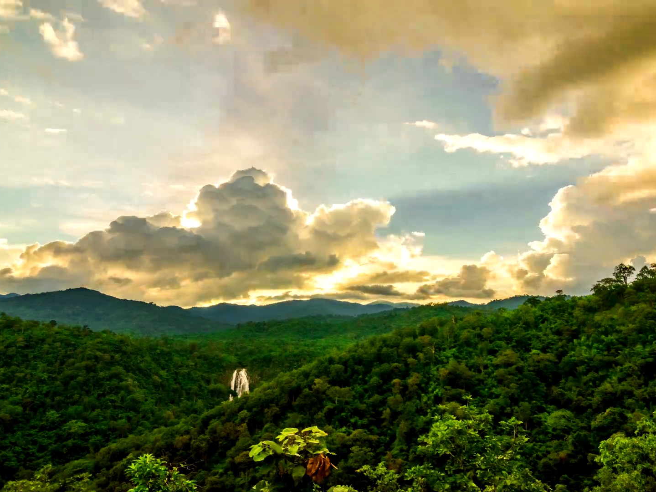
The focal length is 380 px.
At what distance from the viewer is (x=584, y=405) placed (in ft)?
141

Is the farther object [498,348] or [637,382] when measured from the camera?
[498,348]

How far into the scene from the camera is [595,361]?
152ft

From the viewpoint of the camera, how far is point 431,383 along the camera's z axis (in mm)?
54111

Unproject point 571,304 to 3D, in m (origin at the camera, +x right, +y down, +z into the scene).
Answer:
(40.93, 9.93, 61.79)

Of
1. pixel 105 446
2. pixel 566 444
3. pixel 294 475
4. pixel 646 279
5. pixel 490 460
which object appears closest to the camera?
pixel 294 475

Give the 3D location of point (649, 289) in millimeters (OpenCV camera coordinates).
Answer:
(47982, 6583, 54146)

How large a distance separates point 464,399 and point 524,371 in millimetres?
8879

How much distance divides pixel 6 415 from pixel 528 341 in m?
83.3

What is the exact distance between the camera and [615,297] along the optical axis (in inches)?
2273

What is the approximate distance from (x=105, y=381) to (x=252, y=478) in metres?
47.6

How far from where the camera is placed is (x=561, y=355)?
51.5 metres

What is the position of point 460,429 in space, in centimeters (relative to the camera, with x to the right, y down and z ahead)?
(518, 708, 1449)

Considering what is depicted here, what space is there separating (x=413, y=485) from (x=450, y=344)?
50.7m

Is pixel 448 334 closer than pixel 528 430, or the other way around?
pixel 528 430

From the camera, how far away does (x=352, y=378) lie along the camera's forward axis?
203 ft

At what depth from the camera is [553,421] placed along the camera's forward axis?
40715 mm

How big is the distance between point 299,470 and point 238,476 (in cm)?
4851

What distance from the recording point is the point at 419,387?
5490cm

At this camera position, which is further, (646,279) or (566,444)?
(646,279)

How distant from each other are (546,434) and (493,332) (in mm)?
21104

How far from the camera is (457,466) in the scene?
1442 cm

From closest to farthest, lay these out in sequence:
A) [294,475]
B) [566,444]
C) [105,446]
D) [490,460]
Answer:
[294,475]
[490,460]
[566,444]
[105,446]
